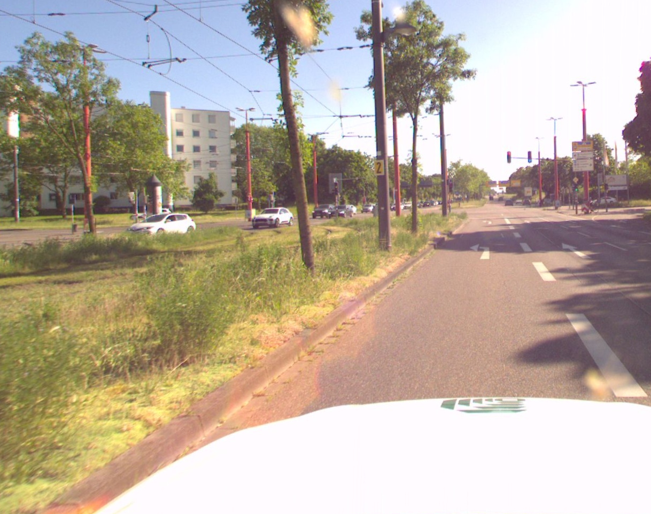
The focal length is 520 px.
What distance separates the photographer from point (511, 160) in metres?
46.8

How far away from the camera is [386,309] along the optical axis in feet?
25.0

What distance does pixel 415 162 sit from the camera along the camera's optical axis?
62.7 feet

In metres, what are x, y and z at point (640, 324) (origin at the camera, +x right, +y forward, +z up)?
(3.79, 5.66, -0.87)

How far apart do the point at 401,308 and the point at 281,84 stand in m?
3.84

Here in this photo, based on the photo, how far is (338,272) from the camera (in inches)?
350

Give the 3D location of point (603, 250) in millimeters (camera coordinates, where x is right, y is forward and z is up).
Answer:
(8342, 14195, 70)

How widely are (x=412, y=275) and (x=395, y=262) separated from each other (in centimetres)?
86

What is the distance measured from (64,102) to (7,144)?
56756mm

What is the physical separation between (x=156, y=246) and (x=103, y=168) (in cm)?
6153

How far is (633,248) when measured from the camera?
14317mm

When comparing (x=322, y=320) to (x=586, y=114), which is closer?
(x=322, y=320)

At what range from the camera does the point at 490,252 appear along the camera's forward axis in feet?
49.5

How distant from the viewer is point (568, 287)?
8.45m

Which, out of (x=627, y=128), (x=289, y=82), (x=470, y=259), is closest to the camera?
(x=289, y=82)

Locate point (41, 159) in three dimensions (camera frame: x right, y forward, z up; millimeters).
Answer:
(-34878, 79905, 13022)

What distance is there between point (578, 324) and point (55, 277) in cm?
1029

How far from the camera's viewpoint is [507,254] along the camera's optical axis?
14407mm

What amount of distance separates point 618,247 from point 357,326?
12040 mm

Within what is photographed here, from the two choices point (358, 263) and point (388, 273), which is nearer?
point (358, 263)

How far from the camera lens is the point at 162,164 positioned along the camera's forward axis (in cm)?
7735

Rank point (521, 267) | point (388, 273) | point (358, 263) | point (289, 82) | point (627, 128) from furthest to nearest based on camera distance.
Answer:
point (627, 128), point (521, 267), point (388, 273), point (358, 263), point (289, 82)

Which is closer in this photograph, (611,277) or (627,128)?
(611,277)
